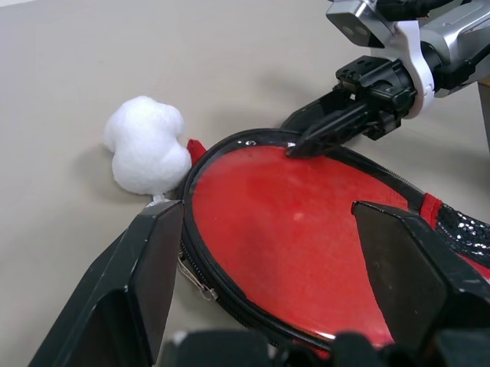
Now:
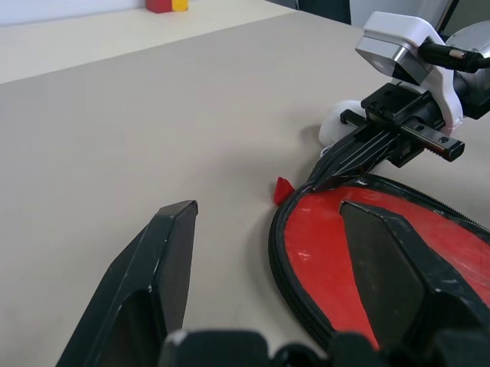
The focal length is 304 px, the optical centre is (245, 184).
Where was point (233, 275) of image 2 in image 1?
hidden
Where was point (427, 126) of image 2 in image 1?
moved
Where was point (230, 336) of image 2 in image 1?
on the gripper
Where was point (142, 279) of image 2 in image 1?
on the gripper
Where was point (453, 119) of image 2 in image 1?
moved
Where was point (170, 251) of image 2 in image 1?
on the gripper
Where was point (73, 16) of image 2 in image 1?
out of view
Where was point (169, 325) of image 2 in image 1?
on the gripper
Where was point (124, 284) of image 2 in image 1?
on the gripper
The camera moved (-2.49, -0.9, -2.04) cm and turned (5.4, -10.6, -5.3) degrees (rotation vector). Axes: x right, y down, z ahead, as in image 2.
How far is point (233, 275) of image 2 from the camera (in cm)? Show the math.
Same point in image 1: hidden, so can't triangulate
Depth ≈ 19.5 cm
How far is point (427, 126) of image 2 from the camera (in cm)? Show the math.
Same point in image 1: it moved, so can't triangulate
Depth ≈ 21.1 cm
